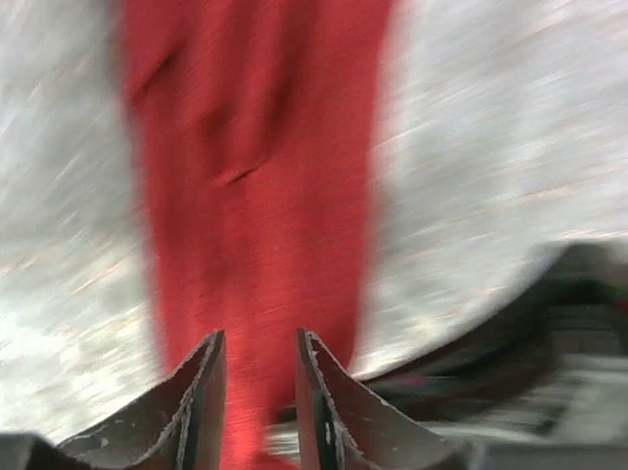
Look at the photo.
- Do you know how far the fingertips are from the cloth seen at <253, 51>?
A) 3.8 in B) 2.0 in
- A)
